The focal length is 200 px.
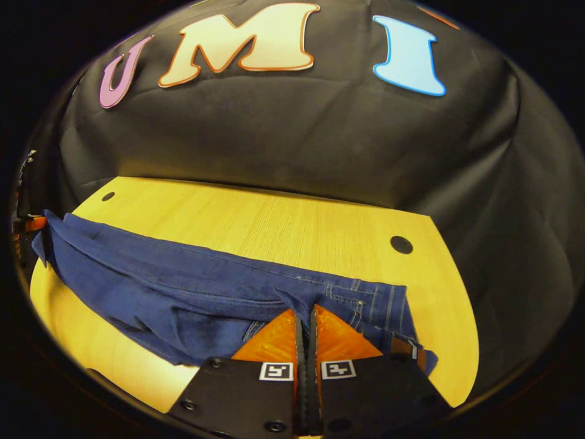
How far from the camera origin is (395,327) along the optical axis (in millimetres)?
205

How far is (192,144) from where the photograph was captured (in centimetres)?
39.9

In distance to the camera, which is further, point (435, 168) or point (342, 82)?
point (435, 168)

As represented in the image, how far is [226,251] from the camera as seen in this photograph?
12.72 inches

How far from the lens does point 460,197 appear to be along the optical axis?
0.410 m

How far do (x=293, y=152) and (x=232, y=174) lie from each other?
15.8cm

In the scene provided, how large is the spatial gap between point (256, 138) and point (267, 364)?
415mm

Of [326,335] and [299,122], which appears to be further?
[299,122]

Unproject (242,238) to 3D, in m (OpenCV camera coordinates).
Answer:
(-0.092, 0.039, 0.349)

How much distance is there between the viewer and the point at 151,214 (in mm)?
388

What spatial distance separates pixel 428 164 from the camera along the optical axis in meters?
0.365

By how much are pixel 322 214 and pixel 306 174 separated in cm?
10.4

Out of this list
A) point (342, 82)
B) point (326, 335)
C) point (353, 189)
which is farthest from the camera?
point (353, 189)

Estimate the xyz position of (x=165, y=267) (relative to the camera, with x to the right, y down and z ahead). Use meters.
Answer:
(-0.201, 0.083, 0.256)

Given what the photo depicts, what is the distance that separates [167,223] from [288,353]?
40.1cm

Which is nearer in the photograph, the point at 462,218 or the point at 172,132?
the point at 172,132

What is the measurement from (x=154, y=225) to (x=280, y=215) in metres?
0.285

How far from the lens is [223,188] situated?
478 mm

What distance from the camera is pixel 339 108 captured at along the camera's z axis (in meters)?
0.316

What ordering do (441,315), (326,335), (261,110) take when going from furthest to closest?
1. (261,110)
2. (441,315)
3. (326,335)

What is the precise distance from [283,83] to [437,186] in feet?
1.500

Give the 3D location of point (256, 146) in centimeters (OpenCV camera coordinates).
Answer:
(-7.8, -17.6, 39.0)

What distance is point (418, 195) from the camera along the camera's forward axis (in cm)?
42.7
